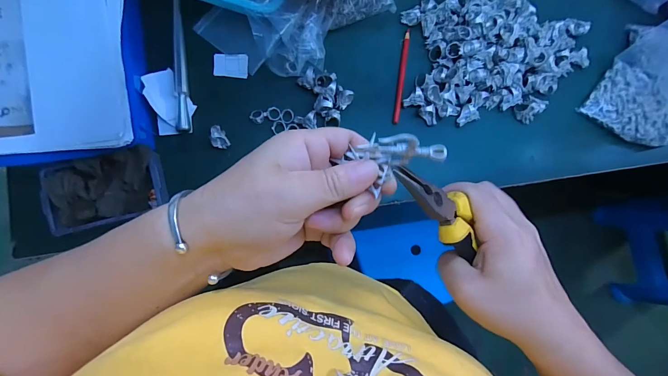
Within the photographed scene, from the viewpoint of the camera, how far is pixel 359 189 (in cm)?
18.5

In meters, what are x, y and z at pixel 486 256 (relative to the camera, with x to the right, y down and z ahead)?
(0.105, 0.047, 0.224)

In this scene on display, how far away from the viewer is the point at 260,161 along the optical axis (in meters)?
0.174

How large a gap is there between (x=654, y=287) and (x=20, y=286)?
5.149 feet

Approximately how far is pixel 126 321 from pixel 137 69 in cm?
43.0

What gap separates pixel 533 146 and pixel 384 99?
0.274 m

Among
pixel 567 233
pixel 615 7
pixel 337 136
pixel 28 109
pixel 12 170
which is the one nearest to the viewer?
pixel 337 136

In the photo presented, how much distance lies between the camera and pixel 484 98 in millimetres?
557

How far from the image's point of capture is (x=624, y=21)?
640 mm

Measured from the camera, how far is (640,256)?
3.679 ft

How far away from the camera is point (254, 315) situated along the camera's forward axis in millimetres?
184

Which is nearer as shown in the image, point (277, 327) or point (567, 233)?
point (277, 327)

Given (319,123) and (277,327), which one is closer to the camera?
(277,327)

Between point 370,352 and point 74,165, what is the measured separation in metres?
0.459

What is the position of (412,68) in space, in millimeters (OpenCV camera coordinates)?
(135, -206, 566)

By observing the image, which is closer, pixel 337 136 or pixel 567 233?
pixel 337 136

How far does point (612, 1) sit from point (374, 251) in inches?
27.60

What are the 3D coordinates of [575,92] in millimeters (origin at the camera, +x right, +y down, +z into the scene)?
(439, -173, 594)

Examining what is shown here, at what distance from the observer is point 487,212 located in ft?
0.742

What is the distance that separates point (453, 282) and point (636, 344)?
1506 millimetres

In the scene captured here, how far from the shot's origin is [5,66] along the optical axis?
0.413 meters

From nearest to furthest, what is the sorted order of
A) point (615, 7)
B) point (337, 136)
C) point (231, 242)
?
point (231, 242)
point (337, 136)
point (615, 7)

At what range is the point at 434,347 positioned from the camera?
224 mm
